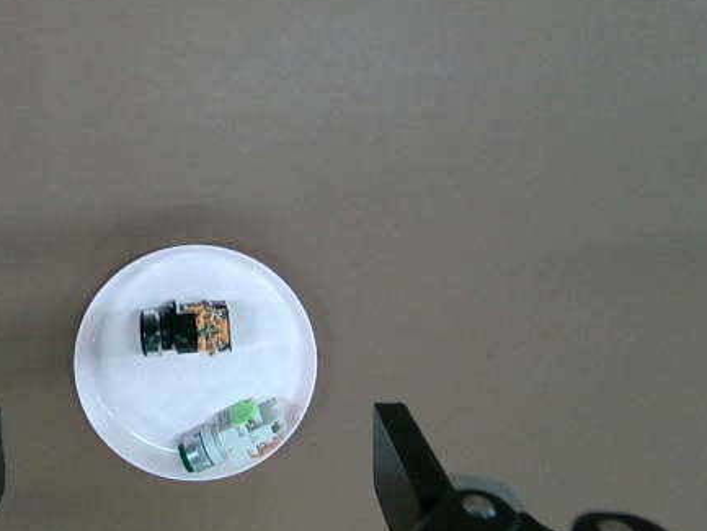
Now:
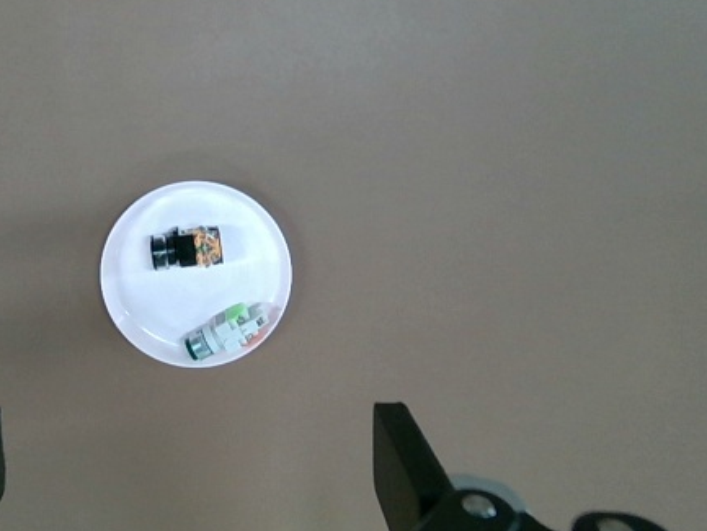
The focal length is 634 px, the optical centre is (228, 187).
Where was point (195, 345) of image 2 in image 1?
[191, 453]
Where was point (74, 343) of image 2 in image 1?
[36, 443]
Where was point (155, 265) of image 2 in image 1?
[145, 349]
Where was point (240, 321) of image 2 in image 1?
[251, 425]
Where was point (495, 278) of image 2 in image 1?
[567, 376]
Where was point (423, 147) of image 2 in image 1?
[484, 211]
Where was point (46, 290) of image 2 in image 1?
[4, 373]
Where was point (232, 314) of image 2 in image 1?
[240, 415]
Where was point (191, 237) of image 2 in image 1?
[192, 316]
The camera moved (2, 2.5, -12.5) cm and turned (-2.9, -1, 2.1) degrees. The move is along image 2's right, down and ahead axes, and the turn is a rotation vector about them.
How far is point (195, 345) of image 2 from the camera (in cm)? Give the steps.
In image 1: (191, 453)
Lens distortion: small
Without the rotation = (191, 453) rotated by (2.9, 1, -2.1) degrees = (212, 417)
Shift in y = 417 − 345 = 72 px
Pixels from centre = 417 − 187 = 230 px
Depth = (focal length × move down − pixels from centre × move ahead) / shift = (634 × 2.5 − 230 × (-12.5)) / 72 = (1585 − (-2875)) / 72 = 4460 / 72 = 61.9 cm
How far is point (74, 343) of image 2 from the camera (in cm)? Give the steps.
In image 1: (36, 443)
Lens distortion: small
Without the rotation = (36, 443) rotated by (2.9, 1, -2.1) degrees = (60, 412)
Shift in y = 412 − 343 = 69 px
Pixels from centre = 412 − 187 = 225 px
Depth = (focal length × move down − pixels from centre × move ahead) / shift = (634 × 2.5 − 225 × (-12.5)) / 69 = (1585 − (-2812.5)) / 69 = 4397.5 / 69 = 63.7 cm
